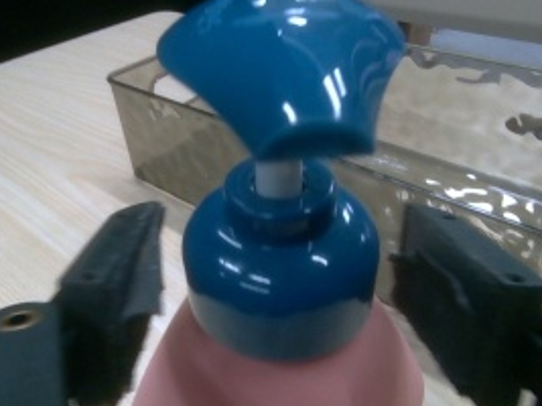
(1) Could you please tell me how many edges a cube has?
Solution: A cube has 12 edges.
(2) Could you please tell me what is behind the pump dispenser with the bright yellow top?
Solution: The dispenser's top is actually blue rather than yellow, and behind it is a see-through container with a rippled texture.
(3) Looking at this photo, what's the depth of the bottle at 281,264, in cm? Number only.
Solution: 6.9
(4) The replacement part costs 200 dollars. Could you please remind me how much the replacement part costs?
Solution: The replacement part costs 200 dollars.
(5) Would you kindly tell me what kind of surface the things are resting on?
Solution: They are on a pale surface with a light wood-grain look.
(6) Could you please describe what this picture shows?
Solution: A pump bottle with a glossy blue top and a pink body stands between two dark gripper fingers, with a translucent, textured container behind it.
